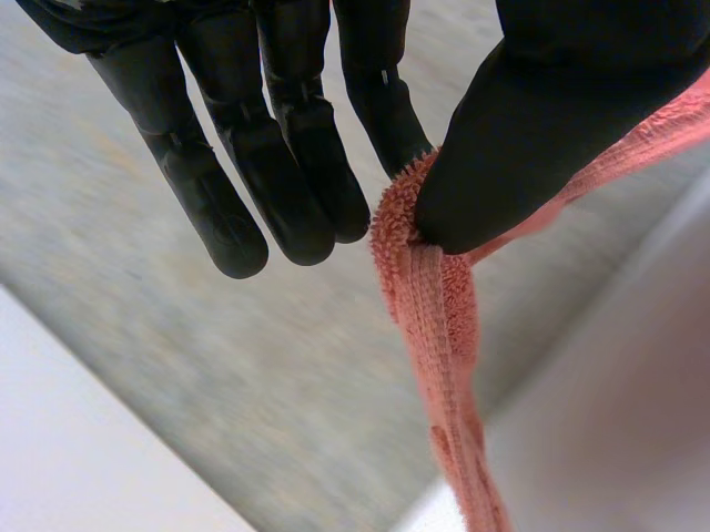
### From the camera, how far is pixel (29, 157)?
1. 89 centimeters
2. 221 centimeters
3. 56 centimeters
4. 140 centimeters
3. 56 centimeters

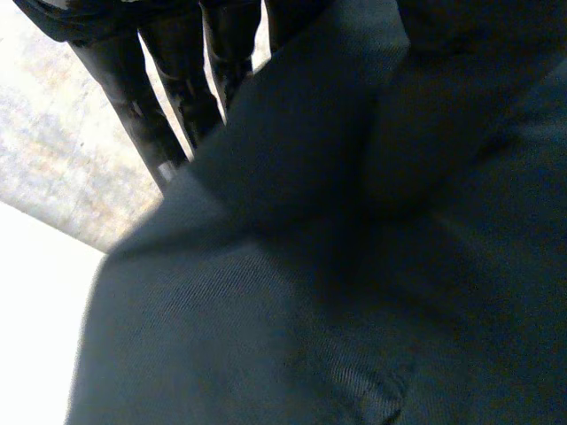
### From the camera, how far is pixel (62, 146)?
1. 46 centimeters
2. 23 centimeters
3. 32 centimeters
1. 46 centimeters

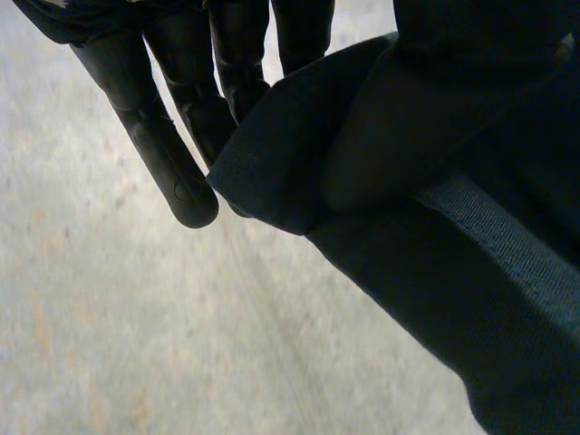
### From the camera, how far is pixel (327, 264)?
1. 122 centimeters
2. 74 centimeters
2. 74 centimeters

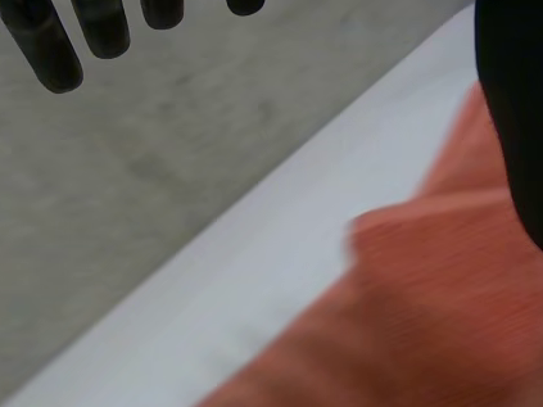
### From the camera, how far is pixel (112, 405)?
1. 36 centimeters
2. 23 centimeters
1. 36 centimeters

